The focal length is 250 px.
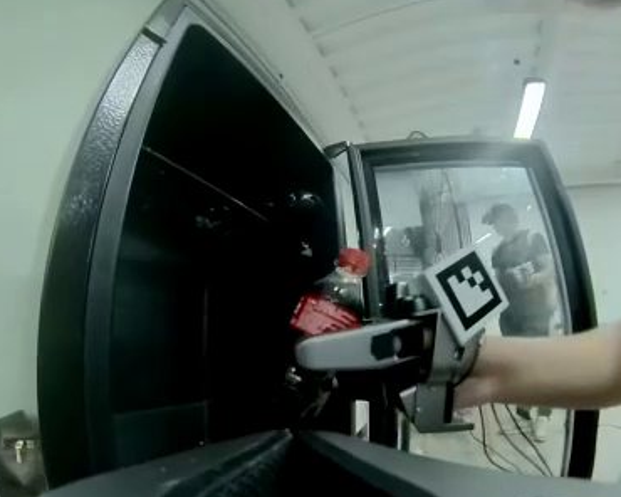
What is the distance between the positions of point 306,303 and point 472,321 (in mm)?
138

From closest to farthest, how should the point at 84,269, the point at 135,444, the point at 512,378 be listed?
1. the point at 84,269
2. the point at 512,378
3. the point at 135,444

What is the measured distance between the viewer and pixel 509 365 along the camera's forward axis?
7.37 inches

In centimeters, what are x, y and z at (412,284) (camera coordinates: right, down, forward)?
(10.1, 3.3, 24.2)

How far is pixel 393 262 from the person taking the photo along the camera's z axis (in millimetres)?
410

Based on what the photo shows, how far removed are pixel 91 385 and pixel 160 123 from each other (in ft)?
1.072

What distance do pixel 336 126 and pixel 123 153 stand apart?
2531 millimetres

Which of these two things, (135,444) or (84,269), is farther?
(135,444)

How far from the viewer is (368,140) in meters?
2.919

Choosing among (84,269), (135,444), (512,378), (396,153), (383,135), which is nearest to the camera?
(84,269)

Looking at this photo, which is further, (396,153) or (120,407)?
(396,153)

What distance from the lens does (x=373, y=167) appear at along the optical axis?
455mm

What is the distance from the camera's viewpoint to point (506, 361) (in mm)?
188

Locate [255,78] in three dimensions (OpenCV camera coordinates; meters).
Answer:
(-0.062, -0.213, 0.291)

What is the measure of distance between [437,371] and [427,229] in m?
0.301

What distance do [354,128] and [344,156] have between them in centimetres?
247.6

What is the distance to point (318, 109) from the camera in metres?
2.172

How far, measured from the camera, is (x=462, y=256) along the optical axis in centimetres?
20.3

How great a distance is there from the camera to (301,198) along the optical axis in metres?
0.432

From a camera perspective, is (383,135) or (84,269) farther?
(383,135)

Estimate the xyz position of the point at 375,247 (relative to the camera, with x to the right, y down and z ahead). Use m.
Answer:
(0.101, -0.003, 0.397)

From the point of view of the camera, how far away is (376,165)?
17.89 inches

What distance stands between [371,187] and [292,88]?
192.5 cm
